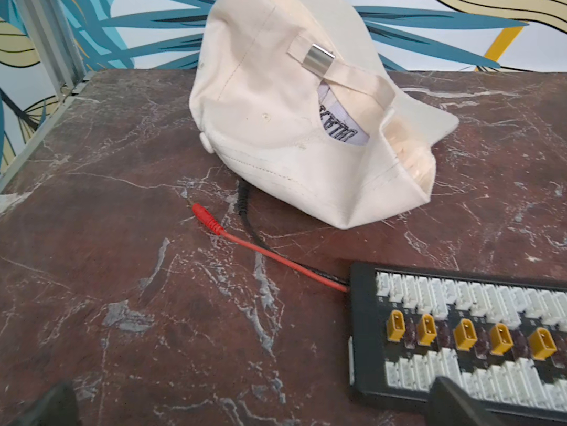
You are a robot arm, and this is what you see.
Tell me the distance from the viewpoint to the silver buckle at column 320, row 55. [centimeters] 28.7
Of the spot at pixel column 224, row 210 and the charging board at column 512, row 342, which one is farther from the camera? spot at pixel column 224, row 210
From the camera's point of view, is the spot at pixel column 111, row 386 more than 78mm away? yes
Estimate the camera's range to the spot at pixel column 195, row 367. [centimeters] 19.0
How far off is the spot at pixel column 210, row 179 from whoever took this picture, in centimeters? 27.9
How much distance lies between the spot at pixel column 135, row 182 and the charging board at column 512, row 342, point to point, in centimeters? 26.3
